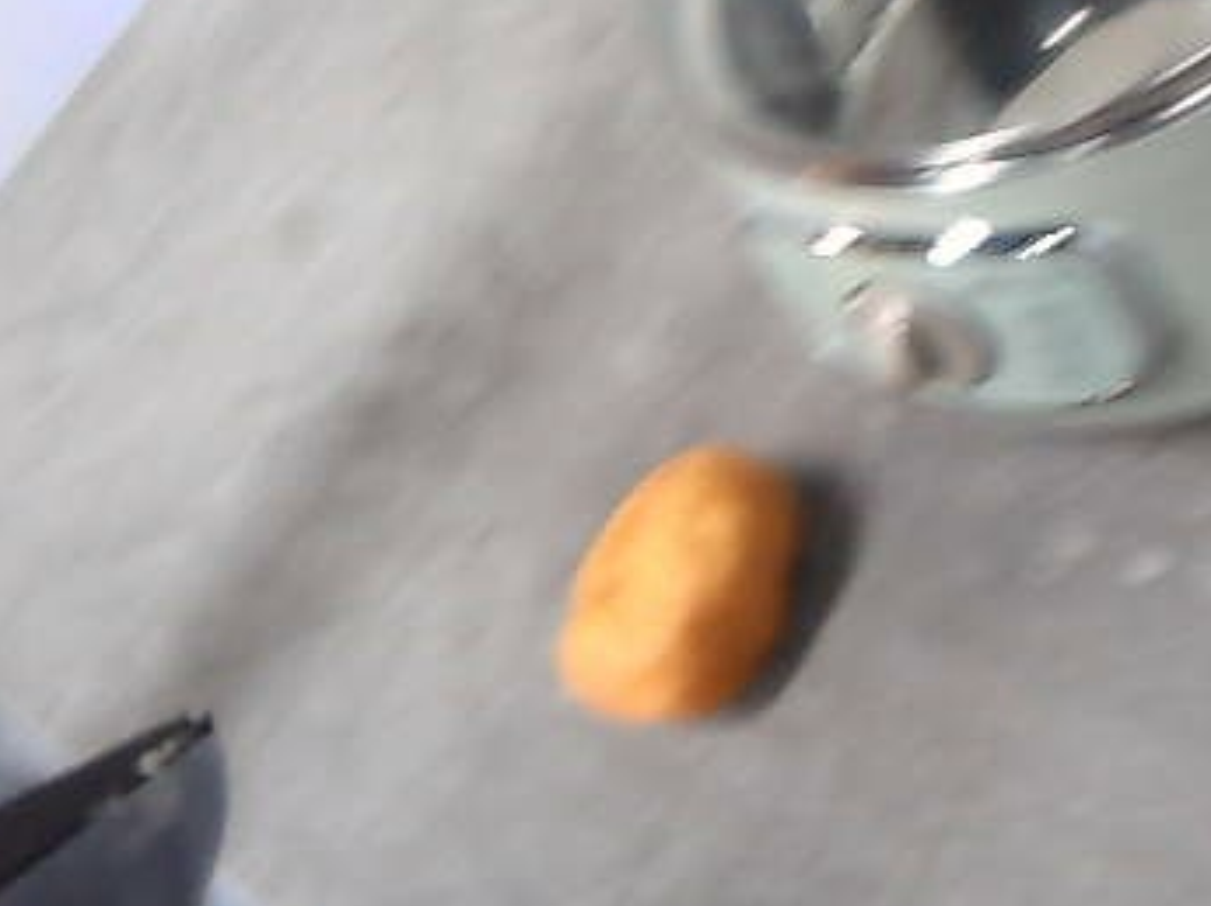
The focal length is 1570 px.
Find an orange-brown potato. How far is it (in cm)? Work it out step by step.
Pixel: (677, 617)
Edge pixels: (622, 718), (752, 459)
Size in pixels = √((752 - 622)² + (718 - 459)²) = 290 px
Physical size ≈ 8.8 cm
Depth = focal length × physical size / size in pixels = 1570 × 8.8 / 290 = 47.6 cm
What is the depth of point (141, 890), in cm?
11.3
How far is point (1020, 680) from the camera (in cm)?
44.7
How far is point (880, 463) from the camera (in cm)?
51.0
